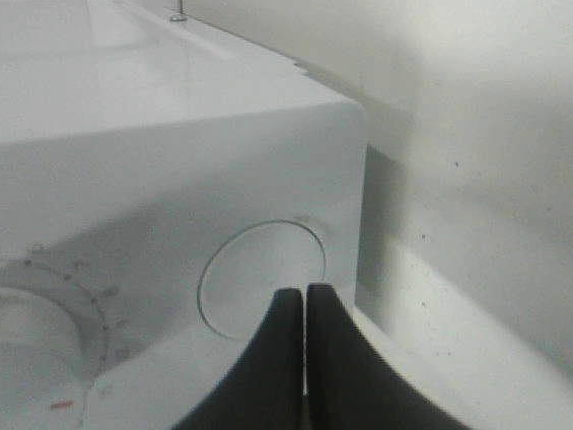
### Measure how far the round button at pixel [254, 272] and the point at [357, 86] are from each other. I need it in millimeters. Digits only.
71

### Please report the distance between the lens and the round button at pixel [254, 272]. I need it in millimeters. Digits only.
126

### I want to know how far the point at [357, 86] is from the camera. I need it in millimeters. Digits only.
159

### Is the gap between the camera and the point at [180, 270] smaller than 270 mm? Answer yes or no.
yes

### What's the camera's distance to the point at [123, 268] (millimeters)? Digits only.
110

